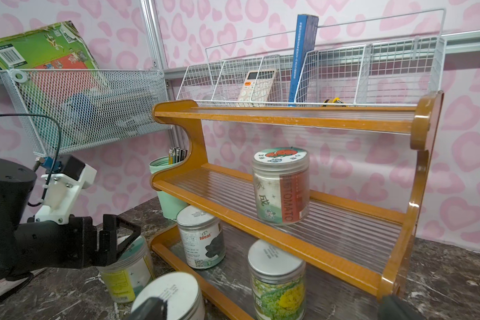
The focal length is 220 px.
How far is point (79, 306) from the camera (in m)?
0.414
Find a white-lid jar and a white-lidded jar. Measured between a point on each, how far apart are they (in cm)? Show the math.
White-lid jar: pixel (278, 164), depth ≈ 28.5 cm
White-lidded jar: pixel (276, 268), depth ≈ 29.9 cm
Offset across the image ≈ 12.9 cm
Depth offset = 29.9 - 28.5 = 1.4 cm
Distance = √(offset across the image² + depth offset²) = √(12.9² + 1.4²) = 13.0 cm
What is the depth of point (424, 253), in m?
0.467
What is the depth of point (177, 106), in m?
0.505
